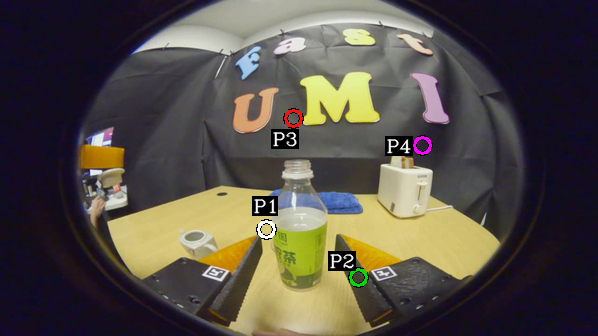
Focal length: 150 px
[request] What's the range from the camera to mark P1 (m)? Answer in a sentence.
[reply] The distance between the lens and mark P1 is 0.350 metres.
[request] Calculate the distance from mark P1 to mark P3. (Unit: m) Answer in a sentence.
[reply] The Euclidean distance from mark P1 to mark P3 measures 0.604 metres.
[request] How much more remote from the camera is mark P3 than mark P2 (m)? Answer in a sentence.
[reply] The additional distance from the camera to mark P3, beyond mark P2, is 0.652 metres.
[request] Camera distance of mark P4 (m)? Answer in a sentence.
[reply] Mark P4 is at a depth of 0.474 metres.
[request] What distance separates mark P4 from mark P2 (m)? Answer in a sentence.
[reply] Measured in 3D, the distance from mark P4 to mark P2 is 0.661 metres.
